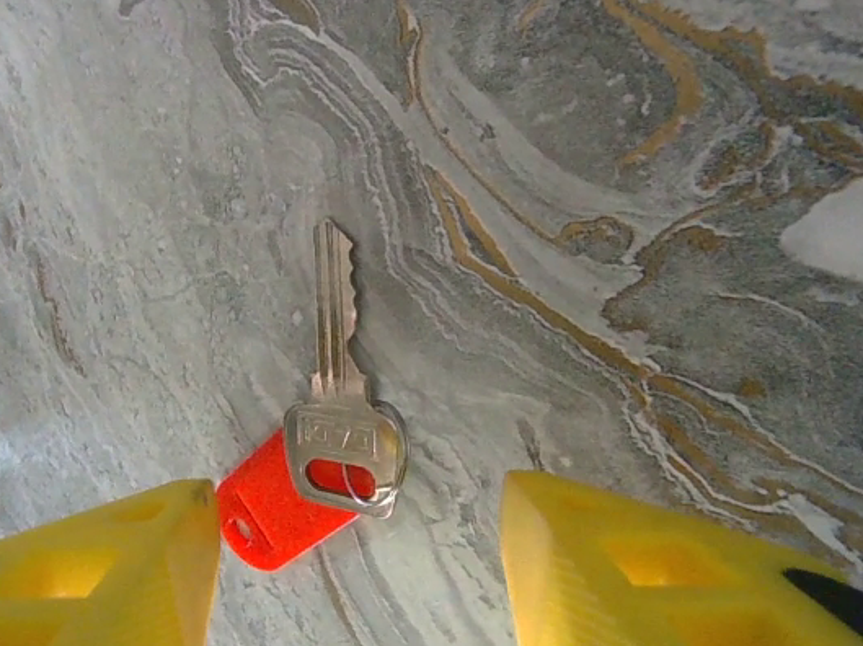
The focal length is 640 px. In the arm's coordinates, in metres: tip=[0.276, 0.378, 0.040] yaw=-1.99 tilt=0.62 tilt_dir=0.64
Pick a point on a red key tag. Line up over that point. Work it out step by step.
Red key tag: at (269, 524)
Going straight down, the gripper lands at: (415, 458)
Gap right in the picture: about -0.035 m
Gap up in the picture: about -0.023 m
Picture right, in the arm's axes = (cos(yaw), sin(yaw)) = (cos(-1.99), sin(-1.99)) = (-0.407, -0.913)
Picture up, in the arm's axes = (-sin(yaw), cos(yaw)) = (0.913, -0.407)
Move = gap right * picture right + gap up * picture up = -0.035 * (-0.407, -0.913) + (-0.023) * (0.913, -0.407) = (-0.007, 0.041) m
Target = tip + move = (0.276, 0.378) + (-0.007, 0.041) = (0.269, 0.419) m
Length of the move = sqrt((-0.007)^2 + 0.041^2) = 0.042 m
Lined up before the move (within 0.02 m)? 0.042 >= 0.02, so no
